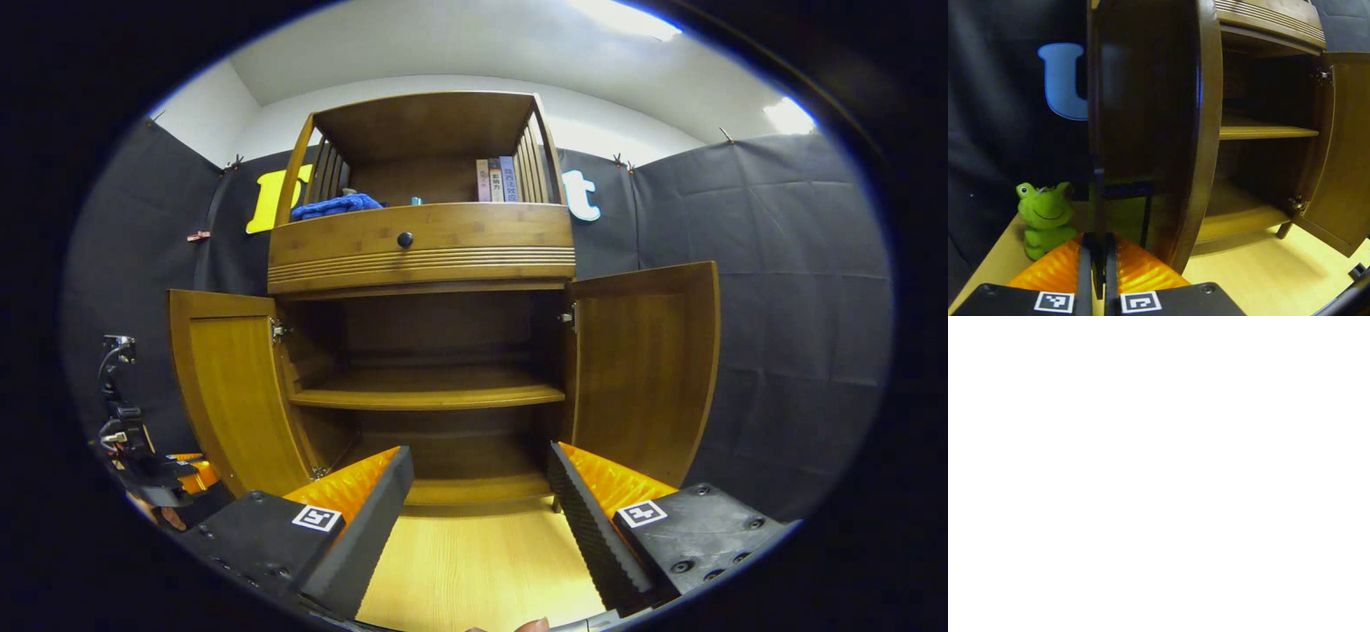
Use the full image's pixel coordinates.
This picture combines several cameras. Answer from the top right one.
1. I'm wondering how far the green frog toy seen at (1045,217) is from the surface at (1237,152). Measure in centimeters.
Approx. 70.3 centimeters
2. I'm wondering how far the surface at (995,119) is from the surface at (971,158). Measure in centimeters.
Approx. 20.6 centimeters
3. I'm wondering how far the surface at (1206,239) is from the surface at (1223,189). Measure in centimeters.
Approx. 28.7 centimeters
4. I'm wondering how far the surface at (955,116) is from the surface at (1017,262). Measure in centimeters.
Approx. 62.3 centimeters
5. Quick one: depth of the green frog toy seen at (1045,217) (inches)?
Approx. 18.0 inches
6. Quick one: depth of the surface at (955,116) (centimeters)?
Approx. 54.0 centimeters
